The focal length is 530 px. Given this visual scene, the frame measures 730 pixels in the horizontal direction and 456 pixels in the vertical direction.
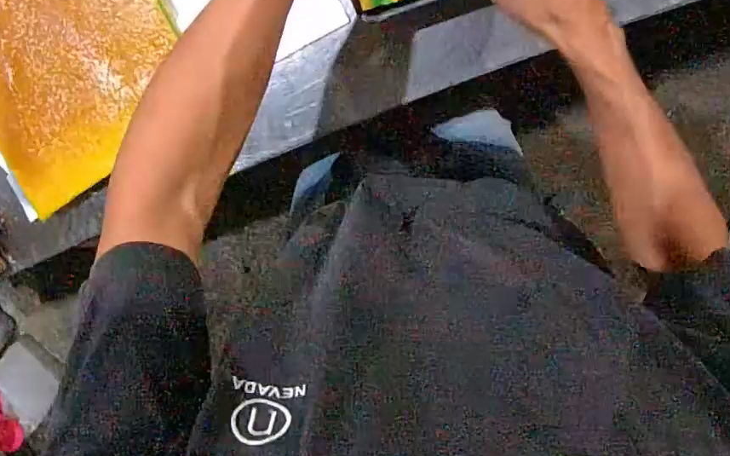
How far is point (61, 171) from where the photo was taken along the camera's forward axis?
0.535 m

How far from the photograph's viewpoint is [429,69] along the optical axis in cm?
48.7

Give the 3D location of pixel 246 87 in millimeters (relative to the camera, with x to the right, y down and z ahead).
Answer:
(-72, -85, 303)

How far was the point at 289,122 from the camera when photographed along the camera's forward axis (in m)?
0.518

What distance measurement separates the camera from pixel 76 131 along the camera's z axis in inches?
20.02

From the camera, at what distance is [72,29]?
461 mm

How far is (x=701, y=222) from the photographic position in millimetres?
314

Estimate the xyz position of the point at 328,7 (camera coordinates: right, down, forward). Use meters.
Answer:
(-0.036, -0.210, 0.471)

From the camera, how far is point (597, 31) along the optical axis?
12.18 inches

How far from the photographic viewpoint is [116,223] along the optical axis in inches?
10.86

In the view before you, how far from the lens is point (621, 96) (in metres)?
0.313
